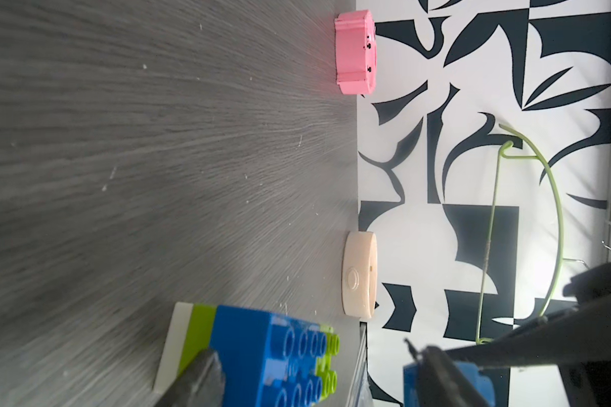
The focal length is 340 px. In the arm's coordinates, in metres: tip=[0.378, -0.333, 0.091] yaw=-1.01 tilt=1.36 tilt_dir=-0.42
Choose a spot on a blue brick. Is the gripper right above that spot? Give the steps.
Blue brick: pixel (269, 346)
Spot straight below the gripper: (253, 361)
Offset right in the picture ~ 0.005 m
Offset up in the picture ~ 0.003 m
Picture right, in the arm's axes = (cos(yaw), sin(yaw)) = (cos(-1.01), sin(-1.01)) = (0.532, -0.847)
Picture up, in the arm's axes = (-sin(yaw), cos(yaw)) = (0.847, 0.532)
Move = offset right * picture right + offset up * picture up = 0.005 * (0.532, -0.847) + 0.003 * (0.847, 0.532) = (0.005, -0.003) m
Target = tip + move = (0.378, -0.333) + (0.005, -0.003) = (0.383, -0.336) m
Distance to move = sqrt(0.005**2 + (-0.003)**2) = 0.006 m
Lined up (within 0.02 m)? 0.006 < 0.02, so yes
